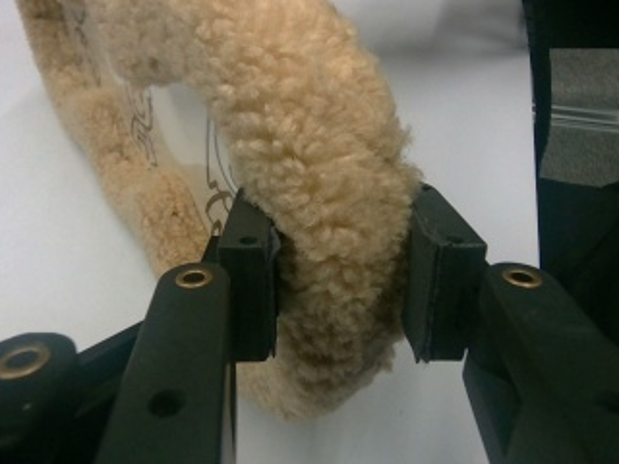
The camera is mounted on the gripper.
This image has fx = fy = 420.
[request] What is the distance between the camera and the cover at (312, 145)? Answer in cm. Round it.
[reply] 9 centimeters.
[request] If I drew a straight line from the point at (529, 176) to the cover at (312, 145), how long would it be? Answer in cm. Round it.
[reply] 16 centimeters.
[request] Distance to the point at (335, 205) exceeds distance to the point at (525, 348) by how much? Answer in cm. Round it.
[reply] 3 centimeters.
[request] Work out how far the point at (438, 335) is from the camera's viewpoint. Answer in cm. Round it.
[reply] 9 centimeters.
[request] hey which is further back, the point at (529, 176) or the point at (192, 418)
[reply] The point at (529, 176).
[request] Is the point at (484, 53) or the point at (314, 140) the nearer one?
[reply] The point at (314, 140).
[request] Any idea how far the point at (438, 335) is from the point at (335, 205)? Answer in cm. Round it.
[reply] 4 centimeters.
